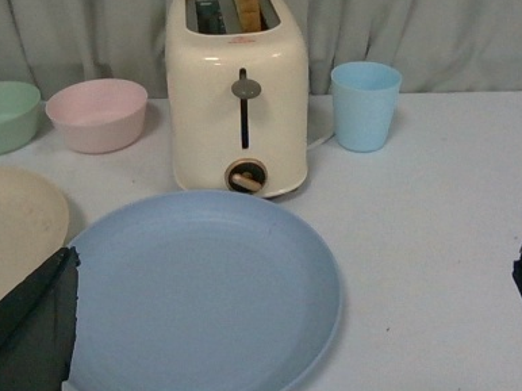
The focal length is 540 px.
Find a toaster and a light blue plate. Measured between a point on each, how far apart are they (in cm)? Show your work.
Toaster: pixel (238, 85), depth ~ 44.5 cm
Light blue plate: pixel (211, 291), depth ~ 42.7 cm
Offset in the image plane ~ 16.6 cm
Depth offset = 44.5 - 42.7 = 1.8 cm
Straight-line distance = sqrt(offset in the image plane**2 + depth offset**2) = sqrt(16.6**2 + 1.8**2) = 16.7 cm
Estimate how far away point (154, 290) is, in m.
0.429
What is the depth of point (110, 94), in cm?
68.0
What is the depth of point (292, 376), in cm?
34.6
